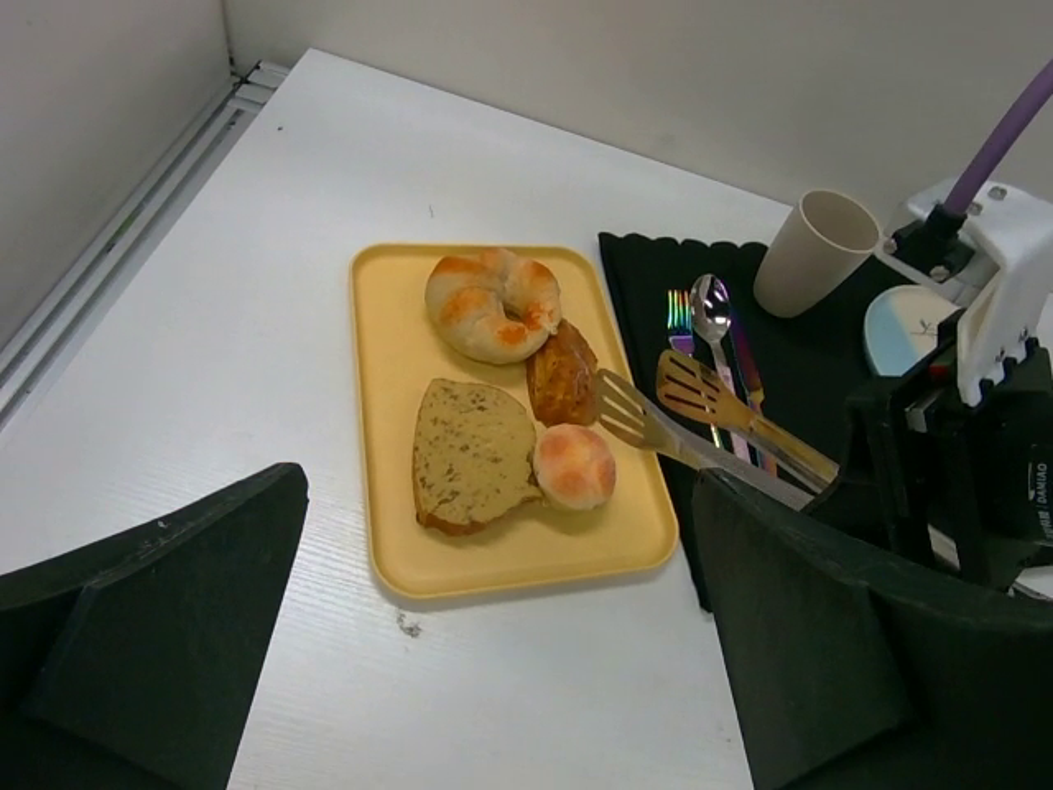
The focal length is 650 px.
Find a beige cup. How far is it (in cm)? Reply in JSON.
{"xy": [828, 234], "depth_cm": 57.8}
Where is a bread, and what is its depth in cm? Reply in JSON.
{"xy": [473, 440], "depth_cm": 45.0}
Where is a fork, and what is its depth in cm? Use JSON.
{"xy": [630, 415], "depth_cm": 51.3}
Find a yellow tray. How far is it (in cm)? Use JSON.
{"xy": [538, 543], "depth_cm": 44.6}
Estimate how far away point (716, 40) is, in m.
0.603
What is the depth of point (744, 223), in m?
0.689
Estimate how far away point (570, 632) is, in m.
0.419
